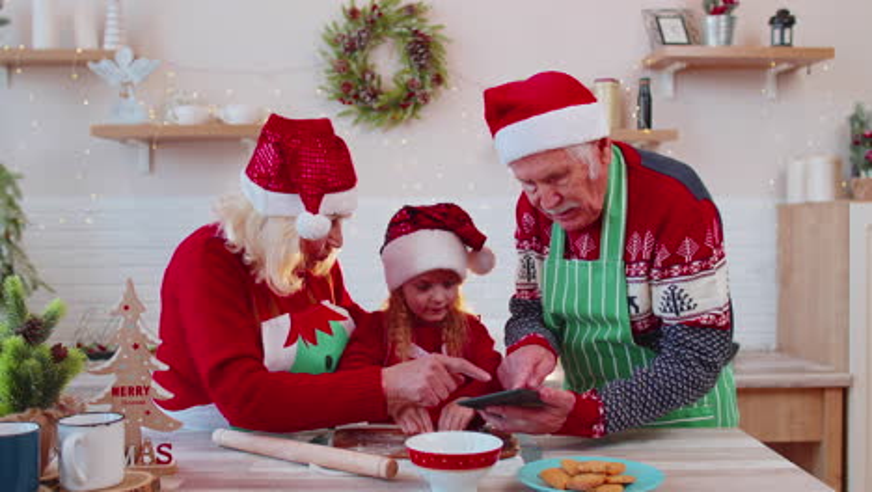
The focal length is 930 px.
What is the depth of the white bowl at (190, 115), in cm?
399.4
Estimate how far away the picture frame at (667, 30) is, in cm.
415.6
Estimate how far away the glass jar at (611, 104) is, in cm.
407.8
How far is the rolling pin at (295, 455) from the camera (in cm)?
165.4
